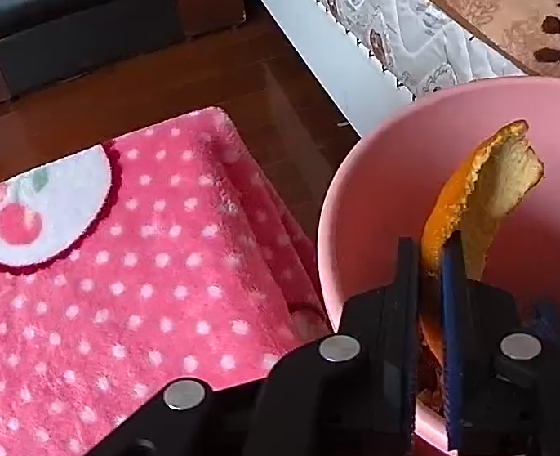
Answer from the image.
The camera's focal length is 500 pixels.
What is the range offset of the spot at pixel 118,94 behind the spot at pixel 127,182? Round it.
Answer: 93cm
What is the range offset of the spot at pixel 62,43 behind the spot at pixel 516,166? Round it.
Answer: 105cm
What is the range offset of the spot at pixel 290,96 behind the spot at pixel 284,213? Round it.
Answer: 78cm
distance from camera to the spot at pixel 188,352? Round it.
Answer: 21cm
